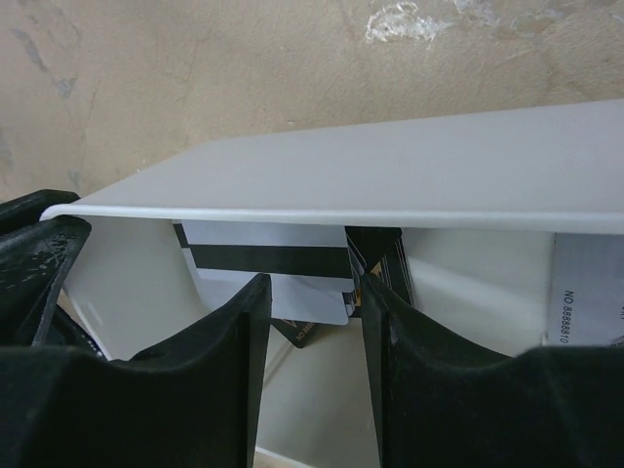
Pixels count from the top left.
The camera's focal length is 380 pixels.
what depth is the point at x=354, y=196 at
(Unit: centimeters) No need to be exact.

I'd say 9 centimeters.

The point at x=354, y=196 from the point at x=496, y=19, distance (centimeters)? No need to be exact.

Close to 10 centimeters.

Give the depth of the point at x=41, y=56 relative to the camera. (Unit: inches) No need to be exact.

11 inches or so.

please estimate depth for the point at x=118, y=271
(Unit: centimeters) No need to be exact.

Somewhere near 16 centimeters.

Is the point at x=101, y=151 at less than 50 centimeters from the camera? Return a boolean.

True

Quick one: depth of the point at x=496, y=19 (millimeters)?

132 millimeters from the camera.

